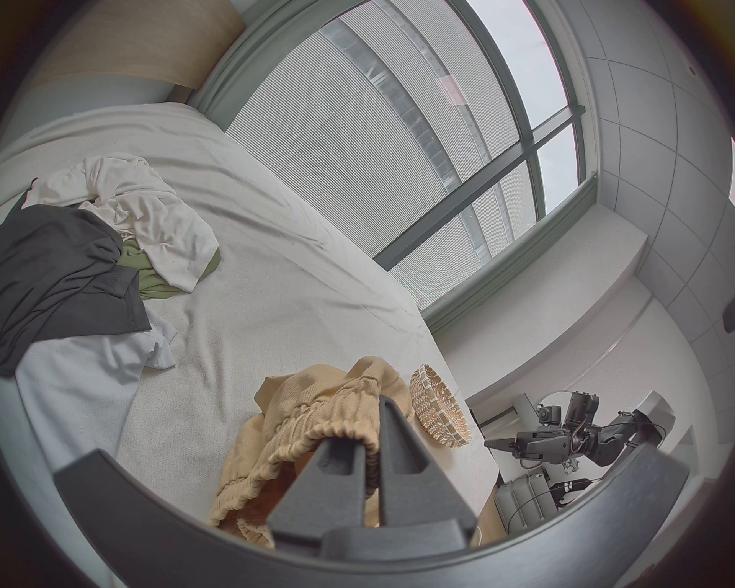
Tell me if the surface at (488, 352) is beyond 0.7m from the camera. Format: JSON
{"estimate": true}
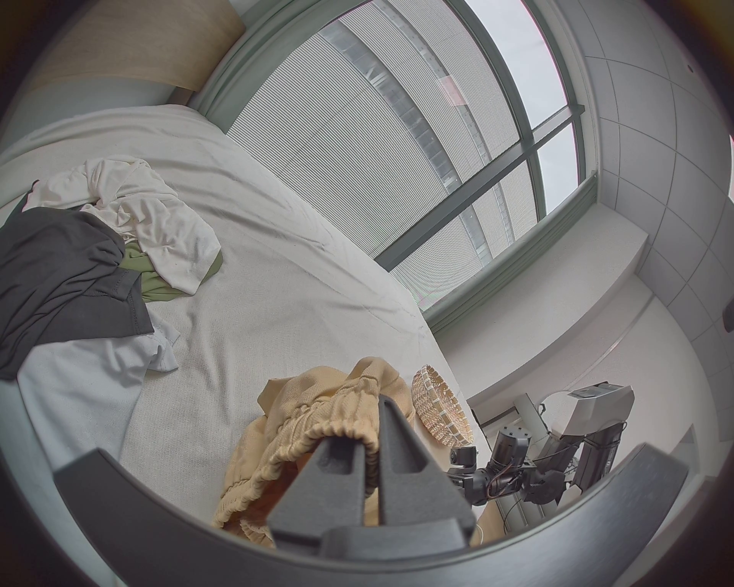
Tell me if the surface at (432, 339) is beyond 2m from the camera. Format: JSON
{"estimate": false}
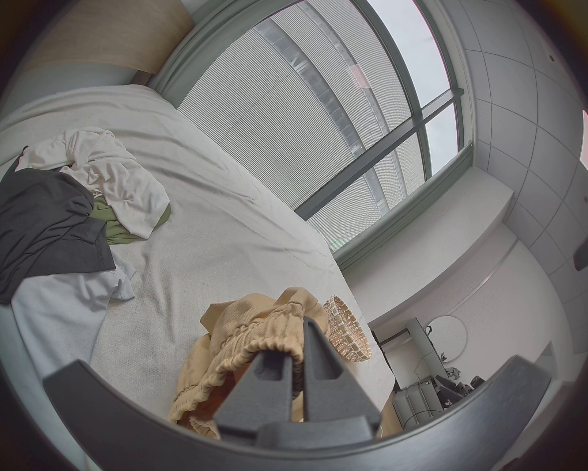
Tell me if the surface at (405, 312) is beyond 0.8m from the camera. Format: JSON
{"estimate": true}
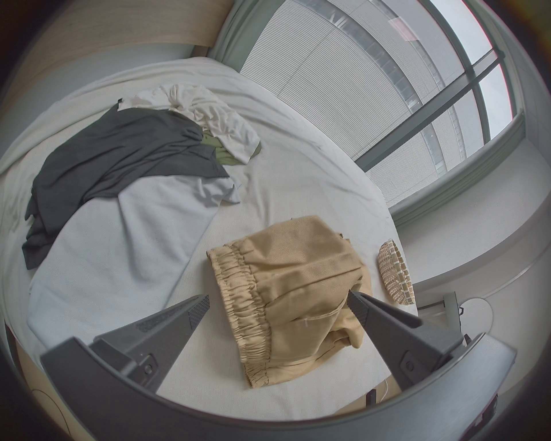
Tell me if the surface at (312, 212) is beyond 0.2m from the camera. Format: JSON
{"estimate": true}
